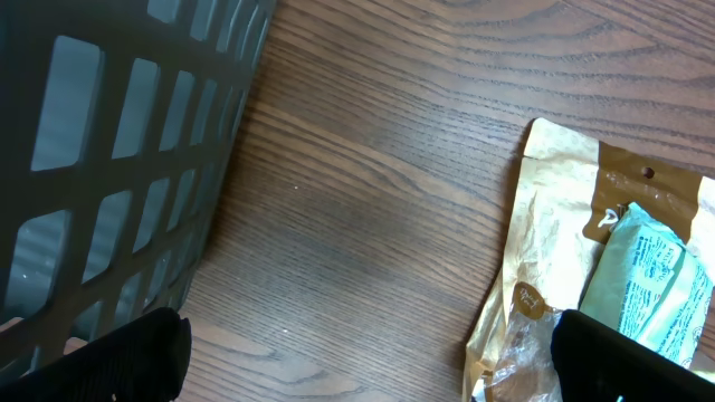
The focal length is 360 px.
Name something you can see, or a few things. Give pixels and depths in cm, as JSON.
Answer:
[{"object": "brown pouch", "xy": [560, 278], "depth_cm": 21.0}, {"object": "teal packet", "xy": [655, 278], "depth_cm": 19.3}]

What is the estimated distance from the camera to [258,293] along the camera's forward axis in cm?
25.7

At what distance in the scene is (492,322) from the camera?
241mm

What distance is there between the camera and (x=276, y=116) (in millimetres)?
233

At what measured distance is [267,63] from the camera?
22.7cm

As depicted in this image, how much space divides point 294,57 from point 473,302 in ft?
0.657

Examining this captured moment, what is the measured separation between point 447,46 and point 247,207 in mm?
164

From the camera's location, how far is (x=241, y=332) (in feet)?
0.867

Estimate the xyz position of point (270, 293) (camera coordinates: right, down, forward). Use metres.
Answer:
(-0.063, 0.064, 0.257)

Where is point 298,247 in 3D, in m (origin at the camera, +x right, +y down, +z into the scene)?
(-0.041, 0.031, 0.249)

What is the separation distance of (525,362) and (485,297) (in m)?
0.045

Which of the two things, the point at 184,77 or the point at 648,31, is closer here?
the point at 184,77

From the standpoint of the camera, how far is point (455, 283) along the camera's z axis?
24.8cm

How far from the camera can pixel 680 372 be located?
63mm

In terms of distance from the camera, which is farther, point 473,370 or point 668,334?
point 473,370

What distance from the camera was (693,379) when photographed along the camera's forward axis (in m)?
0.061

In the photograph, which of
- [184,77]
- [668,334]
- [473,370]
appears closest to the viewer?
[184,77]

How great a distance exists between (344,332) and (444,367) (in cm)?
7.6
